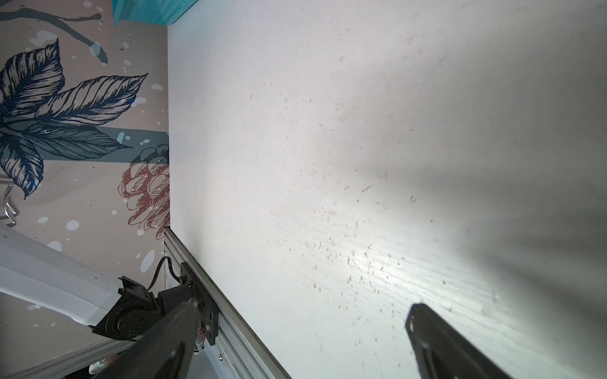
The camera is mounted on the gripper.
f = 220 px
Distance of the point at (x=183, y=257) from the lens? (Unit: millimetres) Roughly 509 millimetres from the viewpoint.
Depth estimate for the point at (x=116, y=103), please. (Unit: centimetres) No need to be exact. Around 54 centimetres.
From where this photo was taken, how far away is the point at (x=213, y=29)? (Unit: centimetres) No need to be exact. Around 34 centimetres.
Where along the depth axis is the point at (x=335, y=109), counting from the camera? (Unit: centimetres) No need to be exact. 18 centimetres or so.
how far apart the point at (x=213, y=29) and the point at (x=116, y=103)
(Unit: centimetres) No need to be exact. The distance is about 38 centimetres.
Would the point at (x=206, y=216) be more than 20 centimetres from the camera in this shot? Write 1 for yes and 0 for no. 1
